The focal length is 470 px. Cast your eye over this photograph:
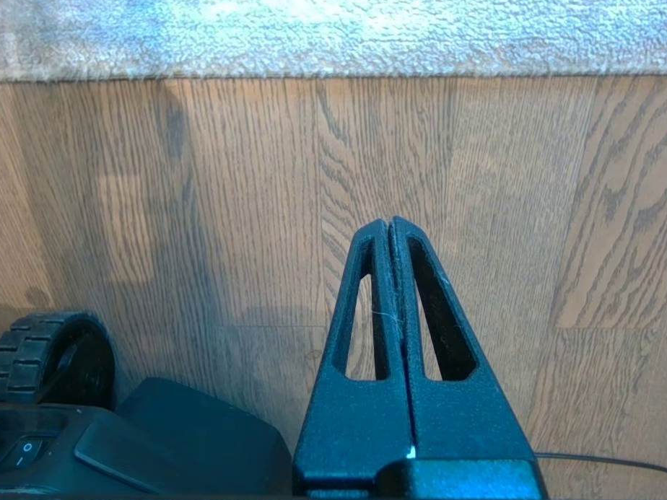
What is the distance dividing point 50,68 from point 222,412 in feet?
1.271

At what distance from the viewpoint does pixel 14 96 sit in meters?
0.444

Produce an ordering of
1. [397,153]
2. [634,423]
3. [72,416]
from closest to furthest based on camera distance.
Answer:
[72,416]
[397,153]
[634,423]

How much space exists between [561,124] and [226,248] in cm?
35.1

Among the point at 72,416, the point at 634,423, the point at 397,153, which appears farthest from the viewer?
the point at 634,423

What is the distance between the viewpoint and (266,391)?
22.50 inches

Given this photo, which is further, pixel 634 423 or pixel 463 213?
pixel 634 423

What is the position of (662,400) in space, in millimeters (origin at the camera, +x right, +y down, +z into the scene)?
(399, 182, 542)

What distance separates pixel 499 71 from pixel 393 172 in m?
0.128

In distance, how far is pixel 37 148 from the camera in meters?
0.464

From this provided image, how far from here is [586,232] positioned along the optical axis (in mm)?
457

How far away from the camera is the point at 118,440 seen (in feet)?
1.182

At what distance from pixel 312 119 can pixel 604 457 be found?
0.558 metres

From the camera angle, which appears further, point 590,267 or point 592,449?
point 592,449

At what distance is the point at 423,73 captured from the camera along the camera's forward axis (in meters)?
0.402

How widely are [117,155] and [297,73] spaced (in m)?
0.197

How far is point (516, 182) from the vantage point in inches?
17.36

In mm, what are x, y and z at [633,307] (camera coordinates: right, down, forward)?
(326, 63, 489)

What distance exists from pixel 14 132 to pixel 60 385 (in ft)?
0.816

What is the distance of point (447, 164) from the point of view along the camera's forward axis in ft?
1.440

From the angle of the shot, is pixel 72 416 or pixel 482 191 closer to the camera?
pixel 72 416

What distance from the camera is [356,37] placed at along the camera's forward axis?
0.394m

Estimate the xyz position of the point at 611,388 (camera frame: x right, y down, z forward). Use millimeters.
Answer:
(331, 165, 535)
